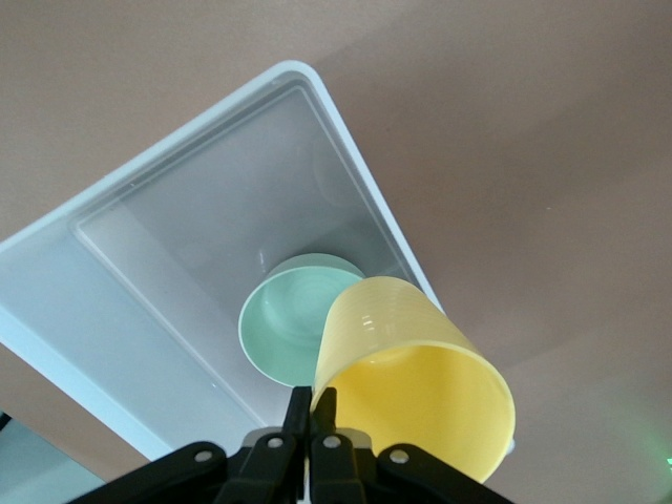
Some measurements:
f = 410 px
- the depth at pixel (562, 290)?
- 0.374m
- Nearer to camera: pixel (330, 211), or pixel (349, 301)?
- pixel (349, 301)
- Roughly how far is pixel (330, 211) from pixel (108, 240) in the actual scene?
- 0.182m
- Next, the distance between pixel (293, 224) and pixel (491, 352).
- 0.237m
